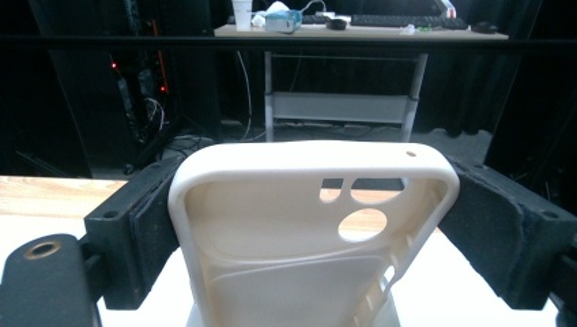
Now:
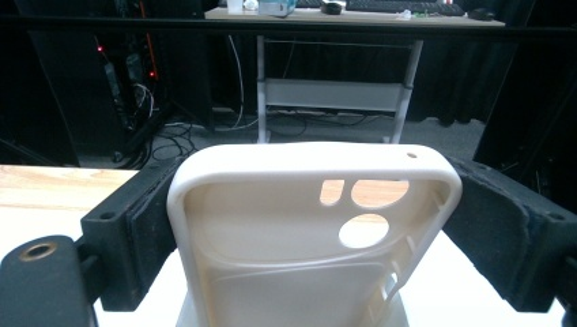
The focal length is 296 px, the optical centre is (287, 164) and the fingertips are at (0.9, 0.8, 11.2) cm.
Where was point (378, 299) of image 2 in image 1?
[377, 290]
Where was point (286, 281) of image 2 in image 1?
[285, 276]
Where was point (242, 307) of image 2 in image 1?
[243, 305]
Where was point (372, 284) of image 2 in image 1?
[369, 276]
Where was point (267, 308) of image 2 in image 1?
[270, 305]
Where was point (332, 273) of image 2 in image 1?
[331, 266]
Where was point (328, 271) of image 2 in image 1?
[327, 265]
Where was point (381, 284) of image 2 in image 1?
[379, 276]
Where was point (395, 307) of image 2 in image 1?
[387, 304]
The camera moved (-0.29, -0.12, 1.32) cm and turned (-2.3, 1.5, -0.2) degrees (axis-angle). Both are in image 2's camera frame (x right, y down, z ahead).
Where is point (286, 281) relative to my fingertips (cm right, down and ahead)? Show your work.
In image 1: (285, 276)
Lens distortion: small
Corrected for the turn = (285, 276) rotated by (2.3, -1.5, 0.2) degrees = (277, 263)
Parallax in y = 263 - 281 = -18 px
Pixels from centre = 263 - 164 = 99 px
Depth = (focal length * move down - pixels from centre * move ahead) / parallax = (296 * (-0.12) - 99 * 1.32) / (-18) = (-35.52 - 130.68) / (-18) = -166.2 / (-18) = 9.2 cm
Right of the camera = (x - centre x) * depth / focal length = (286 - 287) * 9.2 / 296 = 0.0 cm
Down from the camera = (y - centre y) * depth / focal length = (281 - 164) * 9.2 / 296 = 3.6 cm
Offset = (right, down, depth) - fingertips = (0.0, 3.6, 9.2) - (0.9, 0.8, 11.2) = (-0.9, 2.8, -2.0) cm
Would closing now pinch that exact spot? no
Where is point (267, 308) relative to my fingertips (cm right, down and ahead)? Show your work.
In image 1: (270, 305)
Lens distortion: small
Corrected for the turn = (270, 305) rotated by (2.3, -1.5, 0.2) degrees = (262, 291)
Parallax in y = 291 - 308 = -17 px
Pixels from centre = 291 - 164 = 127 px
Depth = (focal length * move down - pixels from centre * move ahead) / parallax = (296 * (-0.12) - 127 * 1.32) / (-17) = (-35.52 - 167.64) / (-17) = -203.16 / (-17) = 12.0 cm
Right of the camera = (x - centre x) * depth / focal length = (267 - 287) * 12.0 / 296 = -0.8 cm
Down from the camera = (y - centre y) * depth / focal length = (308 - 164) * 12.0 / 296 = 5.8 cm
Offset = (right, down, depth) - fingertips = (-0.8, 5.8, 12.0) - (0.9, 0.8, 11.2) = (-1.7, 5.0, 0.8) cm
Would closing now pinch that exact spot? no
